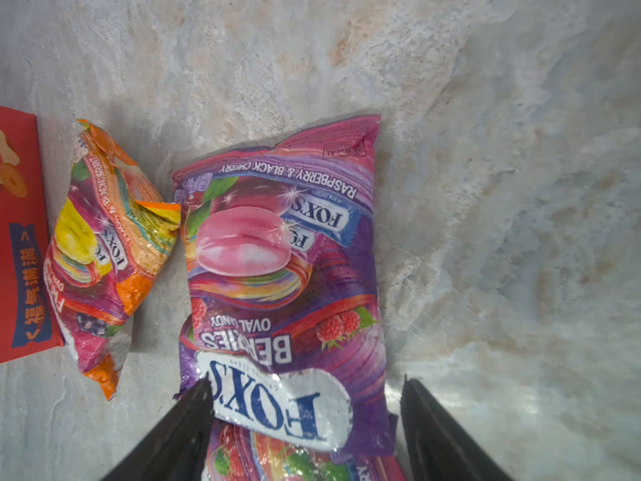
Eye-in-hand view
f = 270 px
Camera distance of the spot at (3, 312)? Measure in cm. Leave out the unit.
20.1

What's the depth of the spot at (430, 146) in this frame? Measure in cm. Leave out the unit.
13.3

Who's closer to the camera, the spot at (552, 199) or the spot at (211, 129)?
spot at (552, 199)

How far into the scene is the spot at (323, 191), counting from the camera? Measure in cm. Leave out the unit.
12.3

